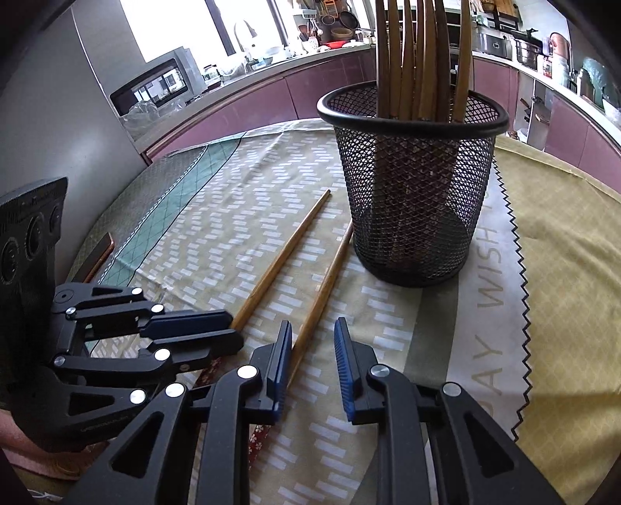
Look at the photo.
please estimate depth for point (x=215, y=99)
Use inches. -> 24 inches
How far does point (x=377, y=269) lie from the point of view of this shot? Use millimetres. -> 137 millimetres
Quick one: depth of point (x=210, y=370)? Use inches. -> 5 inches
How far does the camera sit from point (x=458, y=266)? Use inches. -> 5 inches
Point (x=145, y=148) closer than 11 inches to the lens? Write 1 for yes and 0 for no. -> 0
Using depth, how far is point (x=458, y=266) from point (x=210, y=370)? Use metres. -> 0.16 metres
